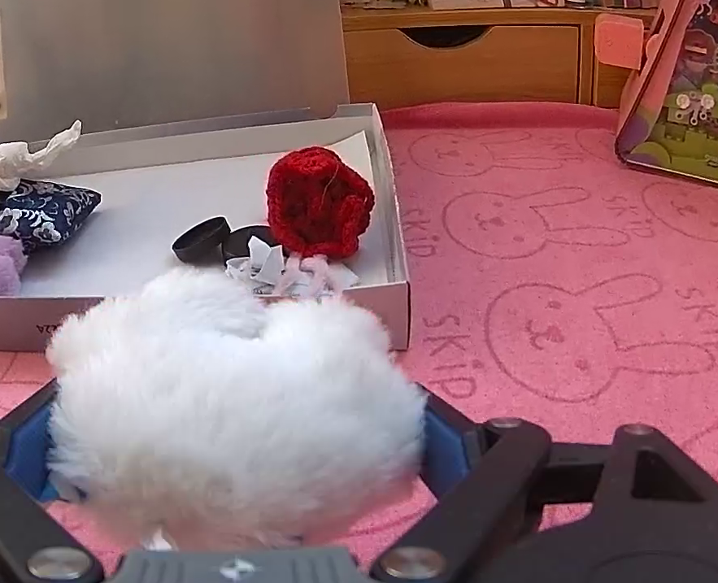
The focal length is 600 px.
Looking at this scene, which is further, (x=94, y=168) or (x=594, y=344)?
(x=94, y=168)

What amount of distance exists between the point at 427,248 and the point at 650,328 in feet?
0.420

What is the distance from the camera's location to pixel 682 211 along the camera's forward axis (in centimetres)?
34.9

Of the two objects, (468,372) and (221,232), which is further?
(221,232)

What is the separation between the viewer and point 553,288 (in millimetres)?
293

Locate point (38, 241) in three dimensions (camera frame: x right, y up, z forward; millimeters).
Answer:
(-183, 27, 313)

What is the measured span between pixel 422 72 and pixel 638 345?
0.992ft

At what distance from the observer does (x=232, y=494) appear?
9.7 cm

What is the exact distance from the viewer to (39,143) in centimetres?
42.4

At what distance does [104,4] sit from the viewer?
1.359ft

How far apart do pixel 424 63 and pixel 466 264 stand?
0.225m

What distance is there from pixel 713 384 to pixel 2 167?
0.391m

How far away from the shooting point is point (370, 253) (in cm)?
31.5

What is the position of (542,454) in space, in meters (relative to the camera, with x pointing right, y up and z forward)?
(0.030, -0.025, 0.090)

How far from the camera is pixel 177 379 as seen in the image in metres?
0.107

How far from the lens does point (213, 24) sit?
421 mm

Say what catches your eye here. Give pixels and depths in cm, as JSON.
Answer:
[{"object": "white fluffy pom-pom", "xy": [238, 418], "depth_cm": 10.3}]
